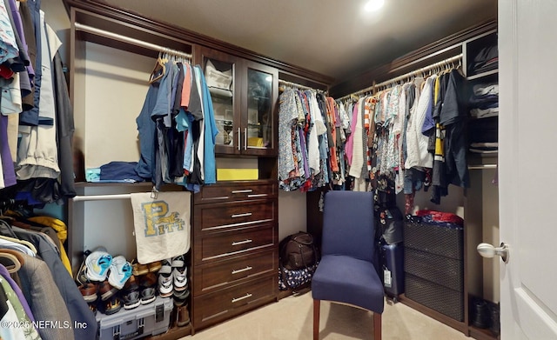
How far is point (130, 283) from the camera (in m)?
1.482
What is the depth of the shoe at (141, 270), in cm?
154.5
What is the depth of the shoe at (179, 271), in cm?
159.8
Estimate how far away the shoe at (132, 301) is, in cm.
142.7
